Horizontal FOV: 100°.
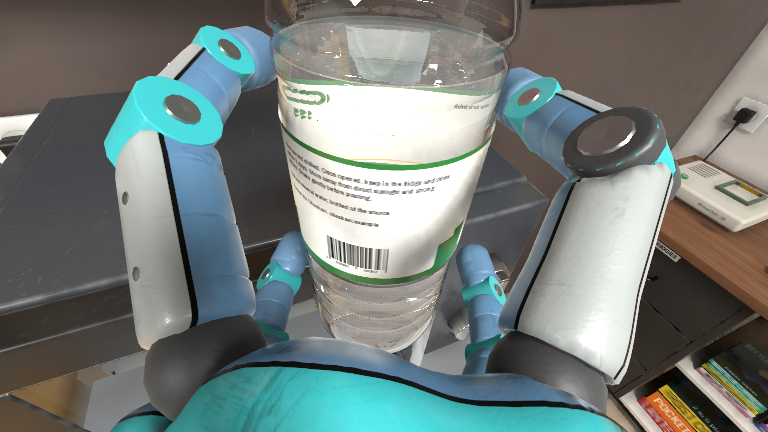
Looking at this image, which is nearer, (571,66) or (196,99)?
(196,99)

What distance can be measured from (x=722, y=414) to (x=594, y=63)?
3.621 feet

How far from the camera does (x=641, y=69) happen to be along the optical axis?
0.861 m

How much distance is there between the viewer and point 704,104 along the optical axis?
1101 millimetres

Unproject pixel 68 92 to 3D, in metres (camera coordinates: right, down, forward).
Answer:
(-0.430, -0.169, 0.442)

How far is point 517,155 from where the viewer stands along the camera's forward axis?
0.899 meters

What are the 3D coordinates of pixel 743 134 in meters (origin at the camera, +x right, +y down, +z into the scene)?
(1.149, -0.260, 1.036)

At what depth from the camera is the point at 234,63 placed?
0.250 feet

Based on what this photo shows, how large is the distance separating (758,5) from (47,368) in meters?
1.535

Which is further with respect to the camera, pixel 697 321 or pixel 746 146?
pixel 746 146

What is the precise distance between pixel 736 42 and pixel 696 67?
0.131m

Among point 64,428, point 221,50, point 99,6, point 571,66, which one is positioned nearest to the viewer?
point 221,50

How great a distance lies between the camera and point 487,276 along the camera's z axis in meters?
0.140

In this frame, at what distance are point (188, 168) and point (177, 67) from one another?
0.026m

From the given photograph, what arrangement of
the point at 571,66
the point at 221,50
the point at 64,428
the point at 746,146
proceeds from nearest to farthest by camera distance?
the point at 221,50 → the point at 64,428 → the point at 571,66 → the point at 746,146

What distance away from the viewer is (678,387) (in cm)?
102.2

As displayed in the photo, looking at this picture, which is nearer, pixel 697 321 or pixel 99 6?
pixel 99 6

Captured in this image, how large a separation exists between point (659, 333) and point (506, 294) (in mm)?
633

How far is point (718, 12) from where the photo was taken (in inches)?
32.66

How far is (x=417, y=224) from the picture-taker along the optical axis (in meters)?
0.092

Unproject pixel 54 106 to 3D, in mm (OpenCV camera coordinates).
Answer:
(-382, -127, 376)

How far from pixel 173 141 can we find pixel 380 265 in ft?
0.216

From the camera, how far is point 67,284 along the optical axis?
0.680 ft
